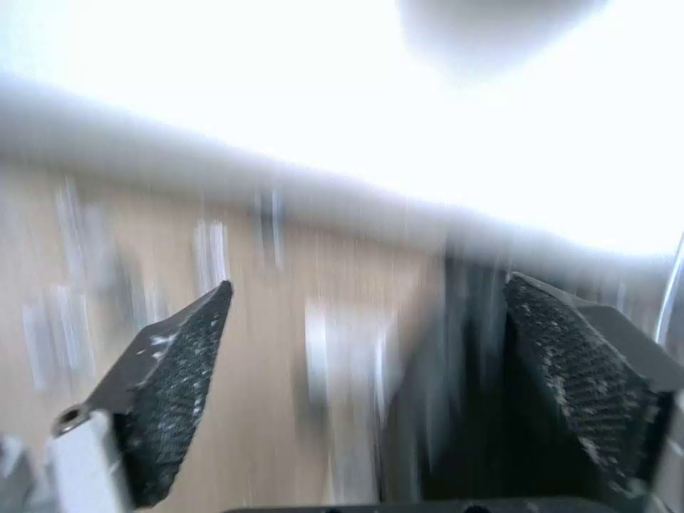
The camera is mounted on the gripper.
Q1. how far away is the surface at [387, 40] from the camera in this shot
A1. Approximately 0.289 m

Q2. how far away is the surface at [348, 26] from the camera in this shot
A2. Approximately 0.281 m

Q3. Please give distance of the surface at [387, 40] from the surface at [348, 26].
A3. Approximately 0.034 m

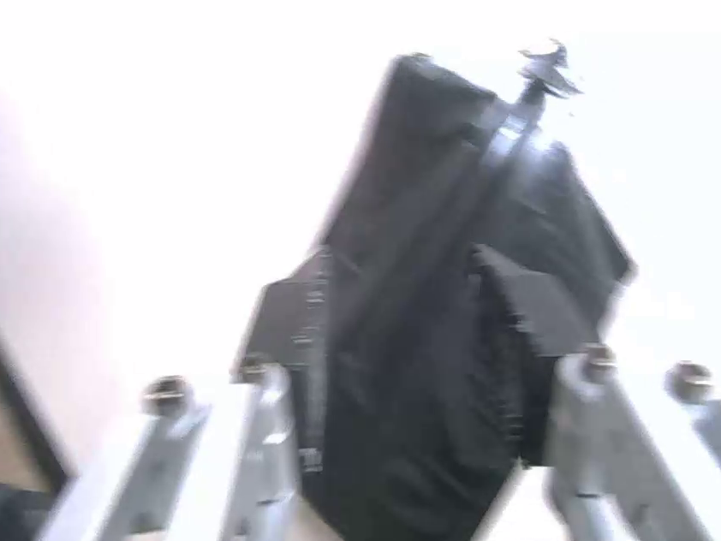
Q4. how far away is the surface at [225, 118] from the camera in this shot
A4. Approximately 0.386 m

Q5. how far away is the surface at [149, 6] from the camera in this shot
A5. Approximately 0.422 m

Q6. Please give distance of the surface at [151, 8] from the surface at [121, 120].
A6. Approximately 0.093 m

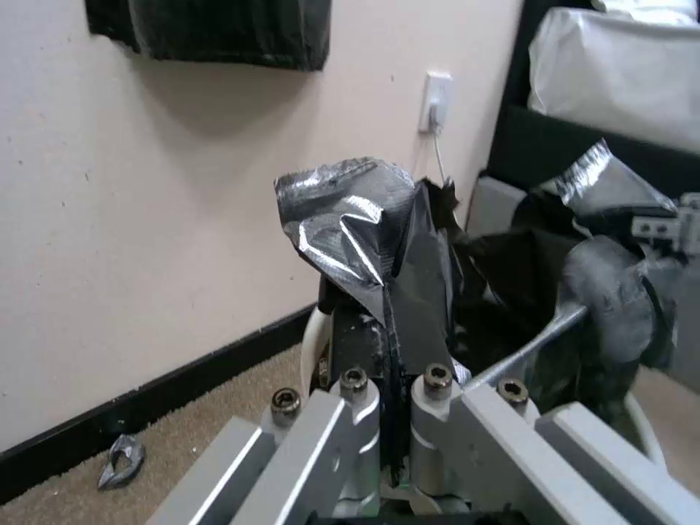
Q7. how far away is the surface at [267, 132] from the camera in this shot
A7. Approximately 0.529 m

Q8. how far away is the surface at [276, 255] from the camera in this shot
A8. Approximately 0.621 m

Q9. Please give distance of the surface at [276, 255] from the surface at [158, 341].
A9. Approximately 0.209 m

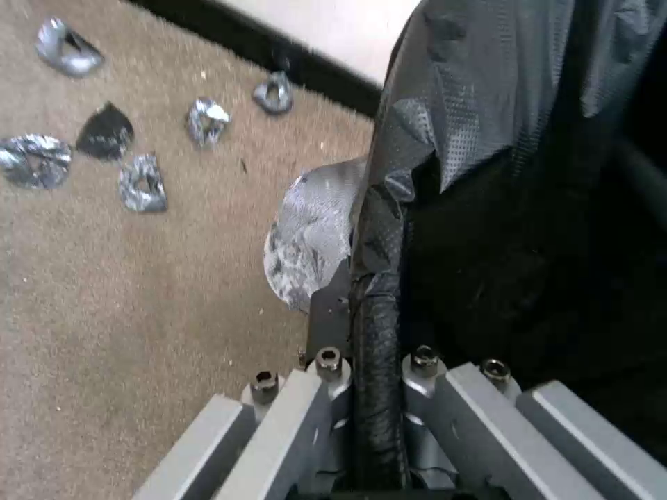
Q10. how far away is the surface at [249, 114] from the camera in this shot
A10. Approximately 0.492 m

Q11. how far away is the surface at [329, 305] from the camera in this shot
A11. Approximately 0.128 m

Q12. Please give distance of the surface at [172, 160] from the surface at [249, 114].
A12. Approximately 0.123 m

